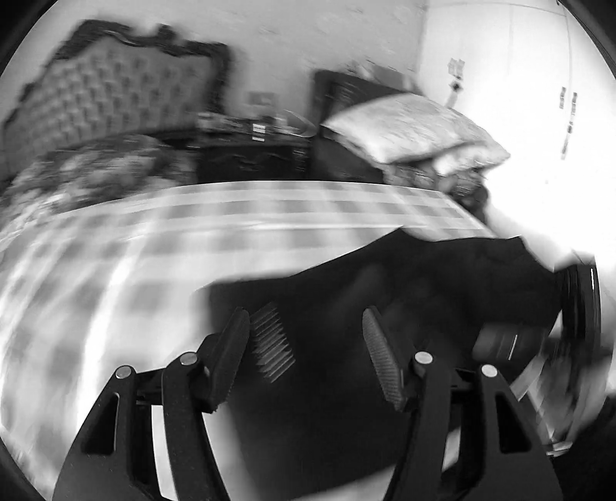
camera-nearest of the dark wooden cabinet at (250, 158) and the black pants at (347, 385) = black pants
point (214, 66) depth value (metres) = 0.955
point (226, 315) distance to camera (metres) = 0.201
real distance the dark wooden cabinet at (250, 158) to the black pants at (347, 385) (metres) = 1.076
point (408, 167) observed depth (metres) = 0.844
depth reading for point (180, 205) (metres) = 0.439
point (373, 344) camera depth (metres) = 0.098
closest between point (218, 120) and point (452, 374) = point (452, 374)
